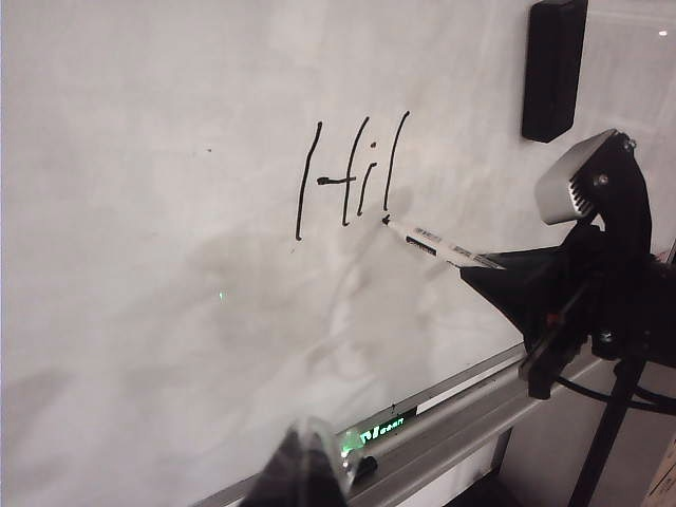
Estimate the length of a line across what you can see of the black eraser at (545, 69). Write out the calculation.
Physical size ≈ 4.8 cm
Edge pixels: (525, 67), (578, 73)
Size in pixels = sqrt((578 - 525)^2 + (73 - 67)^2) = 53 px
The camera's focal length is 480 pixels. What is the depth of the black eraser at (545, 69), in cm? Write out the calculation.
Distance = focal length * physical size / size in pixels = 480 * 4.8 / 53 = 43.5 cm
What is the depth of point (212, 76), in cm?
26.3
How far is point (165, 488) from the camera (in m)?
0.366
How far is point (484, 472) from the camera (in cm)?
159.0
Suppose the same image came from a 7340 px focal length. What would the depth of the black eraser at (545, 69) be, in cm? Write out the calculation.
Distance = focal length * physical size / size in pixels = 7340 * 4.8 / 53 = 664.8 cm
